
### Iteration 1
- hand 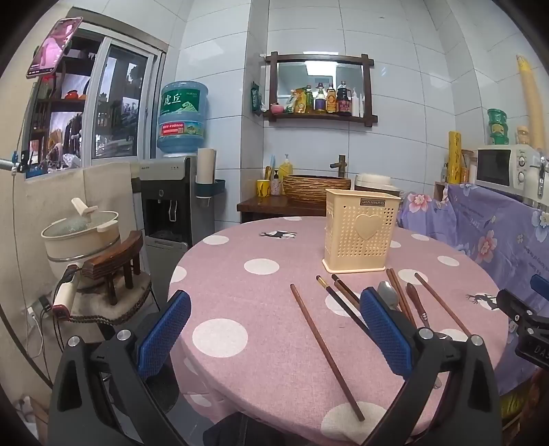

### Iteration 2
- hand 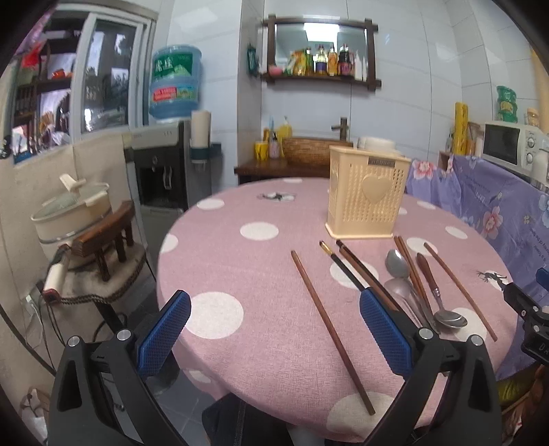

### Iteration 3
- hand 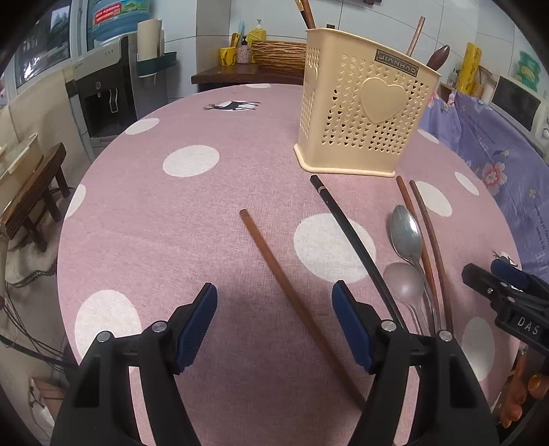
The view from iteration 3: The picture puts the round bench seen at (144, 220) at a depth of 16.7 centimetres.
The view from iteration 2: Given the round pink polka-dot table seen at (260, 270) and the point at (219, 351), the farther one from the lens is the round pink polka-dot table seen at (260, 270).
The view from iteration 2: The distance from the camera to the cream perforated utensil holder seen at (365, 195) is 32.8 centimetres.
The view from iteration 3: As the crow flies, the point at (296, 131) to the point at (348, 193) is 14.4 centimetres.
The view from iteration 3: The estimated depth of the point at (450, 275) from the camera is 15.3 centimetres.
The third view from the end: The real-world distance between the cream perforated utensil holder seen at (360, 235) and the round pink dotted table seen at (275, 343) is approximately 25.1 centimetres.
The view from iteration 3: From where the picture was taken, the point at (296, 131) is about 29.2 centimetres away.
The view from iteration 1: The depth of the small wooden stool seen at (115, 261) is 38.0 centimetres.
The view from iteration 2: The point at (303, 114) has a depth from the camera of 122.2 centimetres.
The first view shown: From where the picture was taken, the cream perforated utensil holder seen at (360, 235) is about 37.2 centimetres away.
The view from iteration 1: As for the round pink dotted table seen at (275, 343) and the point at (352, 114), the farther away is the point at (352, 114).
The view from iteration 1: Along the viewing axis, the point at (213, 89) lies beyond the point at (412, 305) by 70.3 centimetres.
